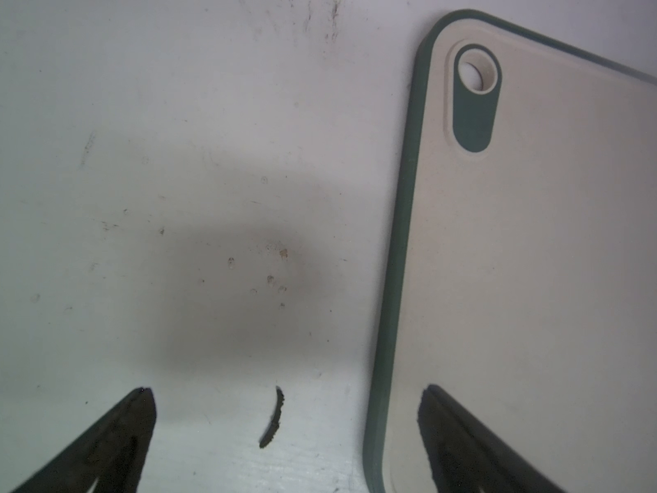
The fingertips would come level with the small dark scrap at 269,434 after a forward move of 1.7 centimeters.
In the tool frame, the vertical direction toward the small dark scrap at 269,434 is down.
